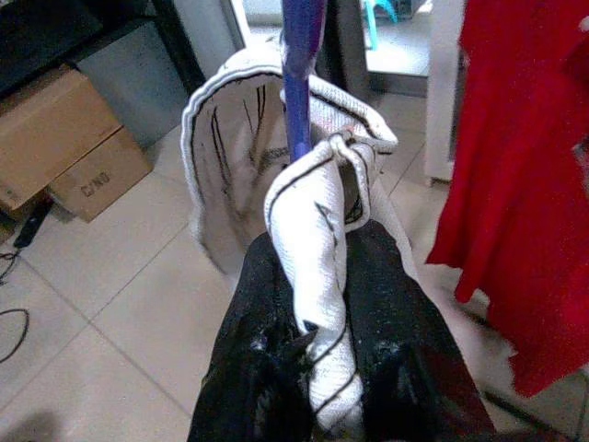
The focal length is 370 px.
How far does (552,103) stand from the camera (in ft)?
1.113

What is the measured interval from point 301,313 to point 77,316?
121.8 cm

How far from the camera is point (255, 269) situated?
0.228 feet

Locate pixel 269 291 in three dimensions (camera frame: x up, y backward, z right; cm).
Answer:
(-1.3, -6.4, -0.5)

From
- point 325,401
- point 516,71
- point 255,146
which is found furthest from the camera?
point 516,71

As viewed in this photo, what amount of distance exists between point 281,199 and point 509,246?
51.0 cm

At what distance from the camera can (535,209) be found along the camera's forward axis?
410 mm

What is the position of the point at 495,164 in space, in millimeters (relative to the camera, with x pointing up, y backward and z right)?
(65, -458, 248)

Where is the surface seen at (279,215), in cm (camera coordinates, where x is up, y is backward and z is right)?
(0.0, -6.3, -0.3)

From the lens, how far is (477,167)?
51.3 cm

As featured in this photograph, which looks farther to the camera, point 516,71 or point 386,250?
point 516,71

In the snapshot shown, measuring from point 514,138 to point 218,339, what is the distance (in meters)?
0.440

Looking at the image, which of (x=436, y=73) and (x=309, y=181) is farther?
(x=436, y=73)

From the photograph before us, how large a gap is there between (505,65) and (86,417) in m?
1.060

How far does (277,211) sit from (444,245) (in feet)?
2.185

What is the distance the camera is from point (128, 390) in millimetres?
878

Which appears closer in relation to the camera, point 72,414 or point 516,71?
point 516,71

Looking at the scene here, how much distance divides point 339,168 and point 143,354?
1.020m

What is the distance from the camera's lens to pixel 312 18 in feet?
0.200

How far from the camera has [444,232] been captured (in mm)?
652

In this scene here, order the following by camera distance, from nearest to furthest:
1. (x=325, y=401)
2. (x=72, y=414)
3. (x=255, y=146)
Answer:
(x=325, y=401) → (x=255, y=146) → (x=72, y=414)

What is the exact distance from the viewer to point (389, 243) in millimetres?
74

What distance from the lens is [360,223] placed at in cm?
7.4
